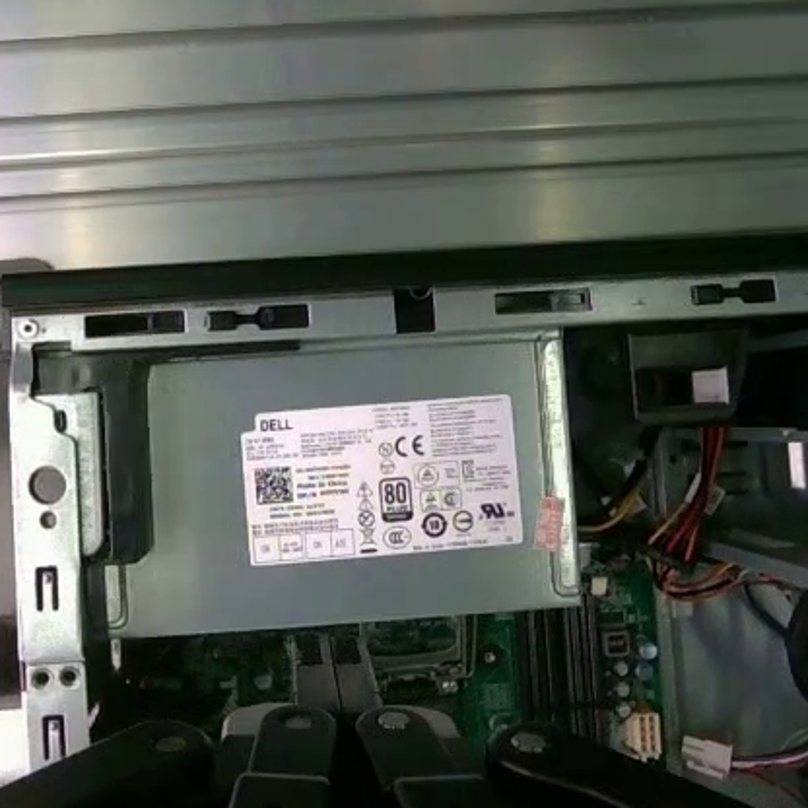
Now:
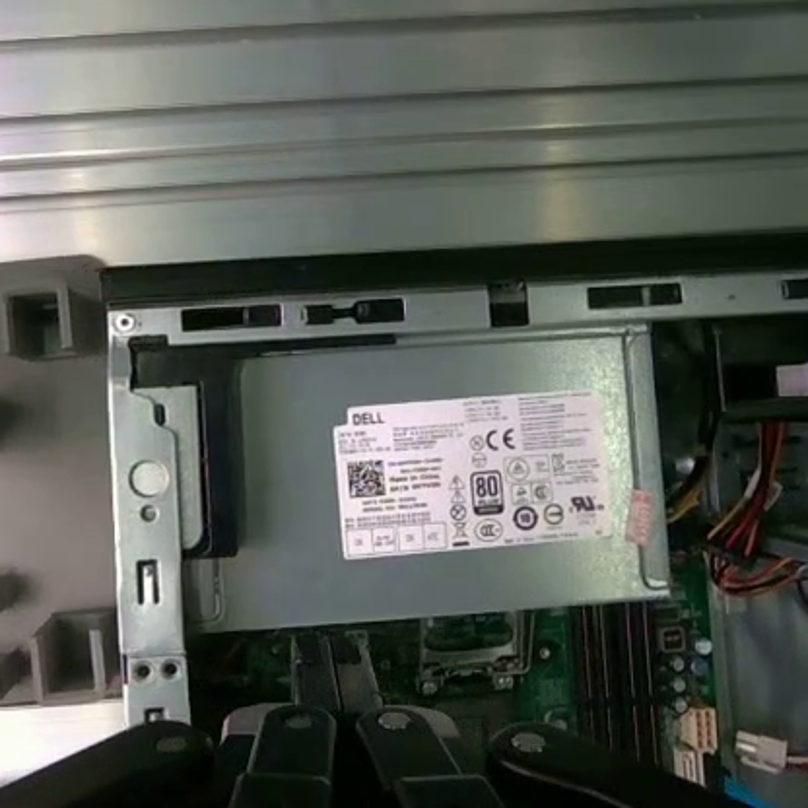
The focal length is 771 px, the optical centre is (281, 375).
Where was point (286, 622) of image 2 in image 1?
[199, 628]
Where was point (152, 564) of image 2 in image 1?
[51, 571]
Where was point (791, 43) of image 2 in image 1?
[741, 46]
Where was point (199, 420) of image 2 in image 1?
[100, 427]
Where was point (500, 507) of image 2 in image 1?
[408, 514]
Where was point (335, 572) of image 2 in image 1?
[242, 578]
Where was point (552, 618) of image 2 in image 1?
[497, 623]
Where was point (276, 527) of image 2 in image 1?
[183, 533]
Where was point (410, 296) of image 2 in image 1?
[315, 302]
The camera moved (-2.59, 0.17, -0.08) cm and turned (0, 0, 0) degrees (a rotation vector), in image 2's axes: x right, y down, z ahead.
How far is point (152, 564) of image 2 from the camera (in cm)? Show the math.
In image 1: (51, 571)
Lens distortion: small
With the camera's turn undone = (51, 571) rotated by (0, 0, 0) degrees = (51, 571)
Parallax in x = 51 - 152 = -101 px
Pixels from centre = 51 - 281 = -230 px
Depth = (focal length * move right - pixels from centre * move ahead) / parallax = (771 * (-2.59) - (-230) * (-0.08)) / (-101) = (-1996.89 - 18.4) / (-101) = -2015.29 / (-101) = 20.0 cm
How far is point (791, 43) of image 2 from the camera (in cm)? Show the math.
In image 1: (741, 46)
Lens distortion: small
With the camera's turn undone = (741, 46) rotated by (0, 0, 0) degrees = (741, 46)
Parallax in x = 741 - 791 = -50 px
Pixels from centre = 741 - 281 = 460 px
Depth = (focal length * move right - pixels from centre * move ahead) / parallax = (771 * (-2.59) - 460 * (-0.08)) / (-50) = (-1996.89 - (-36.8)) / (-50) = -1960.09 / (-50) = 39.2 cm
